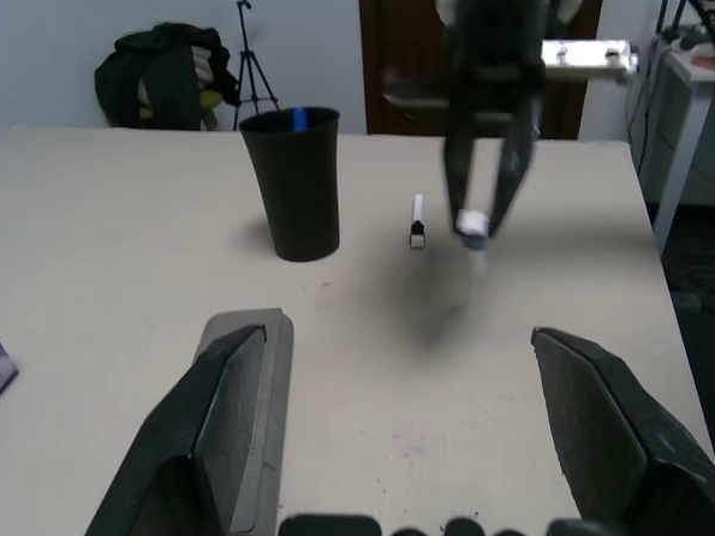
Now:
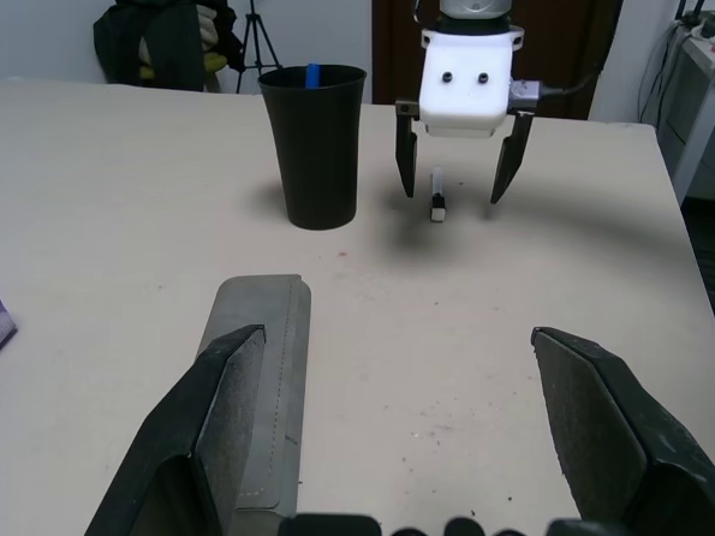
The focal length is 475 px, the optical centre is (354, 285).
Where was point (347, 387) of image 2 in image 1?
[327, 413]
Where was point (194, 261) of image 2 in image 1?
[185, 298]
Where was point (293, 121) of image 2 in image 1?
[272, 163]
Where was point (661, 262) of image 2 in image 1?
[631, 277]
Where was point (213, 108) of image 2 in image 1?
[206, 147]
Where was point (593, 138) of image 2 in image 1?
[572, 158]
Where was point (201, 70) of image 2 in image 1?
[198, 107]
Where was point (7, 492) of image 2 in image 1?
[6, 528]
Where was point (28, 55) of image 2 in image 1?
[32, 104]
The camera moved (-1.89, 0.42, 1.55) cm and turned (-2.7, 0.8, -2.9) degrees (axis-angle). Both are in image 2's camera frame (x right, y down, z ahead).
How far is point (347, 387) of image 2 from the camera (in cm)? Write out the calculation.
Match in image 1: (327, 413)
Lens distortion: small
With the camera's turn undone = (327, 413) rotated by (2.7, -0.8, 2.9) degrees = (315, 388)
Parallax in x = 315 - 347 = -32 px
Pixels from centre = 315 - 354 = -39 px
Depth = (focal length * move right - pixels from centre * move ahead) / parallax = (475 * (-1.89) - (-39) * 1.55) / (-32) = (-897.75 - (-60.45)) / (-32) = -837.3 / (-32) = 26.2 cm
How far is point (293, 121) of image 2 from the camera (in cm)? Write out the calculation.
Match in image 1: (272, 163)
Lens distortion: small
With the camera's turn undone = (272, 163) rotated by (2.7, -0.8, 2.9) degrees = (271, 134)
Parallax in x = 271 - 293 = -22 px
Pixels from centre = 271 - 354 = -83 px
Depth = (focal length * move right - pixels from centre * move ahead) / parallax = (475 * (-1.89) - (-83) * 1.55) / (-22) = (-897.75 - (-128.65)) / (-22) = -769.1 / (-22) = 35.0 cm
